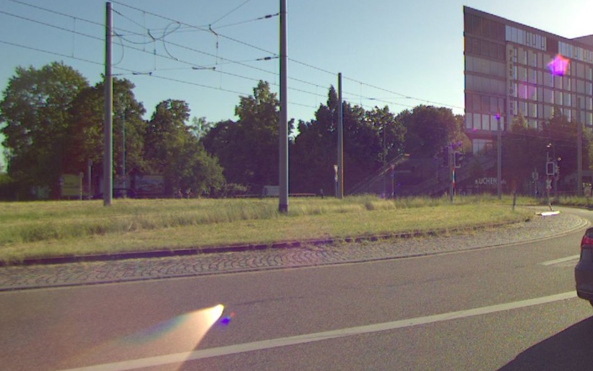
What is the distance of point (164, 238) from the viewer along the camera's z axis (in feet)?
38.8

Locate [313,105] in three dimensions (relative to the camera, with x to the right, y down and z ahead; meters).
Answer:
(2.04, -8.59, 68.86)

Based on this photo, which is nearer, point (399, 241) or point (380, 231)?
point (399, 241)

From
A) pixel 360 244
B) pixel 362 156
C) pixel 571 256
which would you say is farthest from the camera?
pixel 362 156

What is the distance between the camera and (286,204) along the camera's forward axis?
23091 mm

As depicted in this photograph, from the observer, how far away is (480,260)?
9830 millimetres

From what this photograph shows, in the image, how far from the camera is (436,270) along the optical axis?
8857 mm

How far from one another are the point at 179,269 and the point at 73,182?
259 feet

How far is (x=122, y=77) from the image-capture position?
3287 inches

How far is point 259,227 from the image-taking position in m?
13.8

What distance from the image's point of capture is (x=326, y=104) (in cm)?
7172

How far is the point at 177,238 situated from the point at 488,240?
6317mm

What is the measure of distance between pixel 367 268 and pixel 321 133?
60.4 m

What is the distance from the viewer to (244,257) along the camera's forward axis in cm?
1039

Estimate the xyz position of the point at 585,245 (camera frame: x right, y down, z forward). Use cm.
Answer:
(272, 56, 541)

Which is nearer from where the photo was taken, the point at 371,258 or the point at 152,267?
the point at 152,267

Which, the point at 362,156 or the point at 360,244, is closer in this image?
the point at 360,244

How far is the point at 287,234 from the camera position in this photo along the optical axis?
41.4 feet

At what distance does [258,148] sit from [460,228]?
5438cm

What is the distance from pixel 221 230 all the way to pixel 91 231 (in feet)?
10.7

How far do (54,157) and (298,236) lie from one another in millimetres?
78207

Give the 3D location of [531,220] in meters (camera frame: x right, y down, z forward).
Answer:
(6.85, 1.00, 17.04)

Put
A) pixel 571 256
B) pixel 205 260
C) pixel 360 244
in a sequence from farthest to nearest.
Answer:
1. pixel 360 244
2. pixel 205 260
3. pixel 571 256
